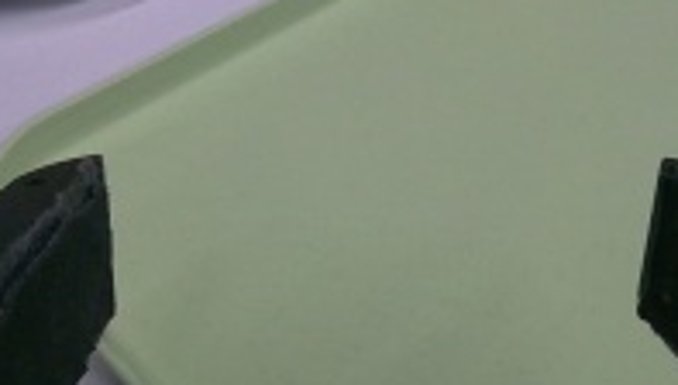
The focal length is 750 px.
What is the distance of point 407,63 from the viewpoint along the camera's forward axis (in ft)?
0.89

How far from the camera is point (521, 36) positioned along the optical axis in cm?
28.6

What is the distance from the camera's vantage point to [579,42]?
0.941ft

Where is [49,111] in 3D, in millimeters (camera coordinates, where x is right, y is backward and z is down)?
(-88, -222, -25)

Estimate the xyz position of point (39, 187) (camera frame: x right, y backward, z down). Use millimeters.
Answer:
(-34, -84, -1)

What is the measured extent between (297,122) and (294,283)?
6.4cm

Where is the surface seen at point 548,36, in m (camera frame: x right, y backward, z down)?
(0.081, -0.288, -0.061)

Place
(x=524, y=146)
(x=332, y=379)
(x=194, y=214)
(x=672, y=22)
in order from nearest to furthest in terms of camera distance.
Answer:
(x=332, y=379), (x=194, y=214), (x=524, y=146), (x=672, y=22)

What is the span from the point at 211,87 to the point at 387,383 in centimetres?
12.0

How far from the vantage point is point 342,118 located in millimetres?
247

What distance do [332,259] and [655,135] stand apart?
12.3 cm

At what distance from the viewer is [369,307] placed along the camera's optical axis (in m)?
0.20

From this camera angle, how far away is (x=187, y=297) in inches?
7.66

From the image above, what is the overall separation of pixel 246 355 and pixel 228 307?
0.049 feet

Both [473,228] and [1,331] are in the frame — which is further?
[473,228]

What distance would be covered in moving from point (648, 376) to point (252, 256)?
10.6 centimetres

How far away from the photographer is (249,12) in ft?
0.86

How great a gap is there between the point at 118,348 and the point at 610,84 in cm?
19.2

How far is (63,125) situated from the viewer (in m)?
0.23

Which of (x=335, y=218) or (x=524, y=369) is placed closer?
(x=524, y=369)

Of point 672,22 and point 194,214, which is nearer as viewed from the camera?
point 194,214

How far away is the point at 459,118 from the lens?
25.1 cm

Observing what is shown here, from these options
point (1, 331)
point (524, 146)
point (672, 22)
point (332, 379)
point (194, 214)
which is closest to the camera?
point (1, 331)
